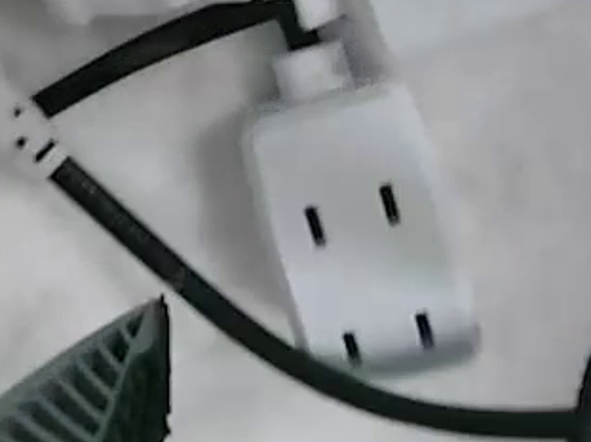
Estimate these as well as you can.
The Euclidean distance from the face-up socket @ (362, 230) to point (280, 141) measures 0.018m.
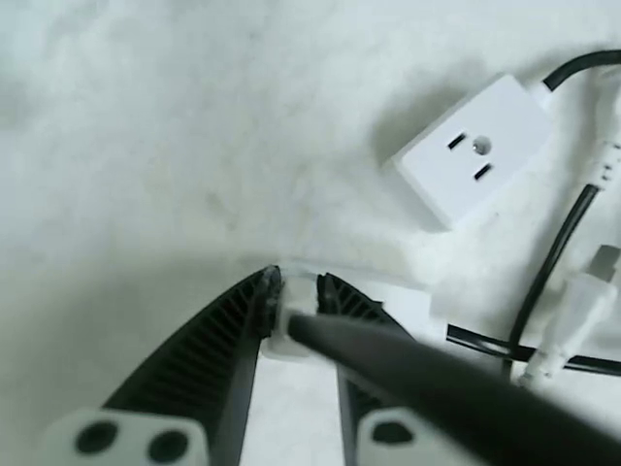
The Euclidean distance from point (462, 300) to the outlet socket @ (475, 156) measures 0.045m.
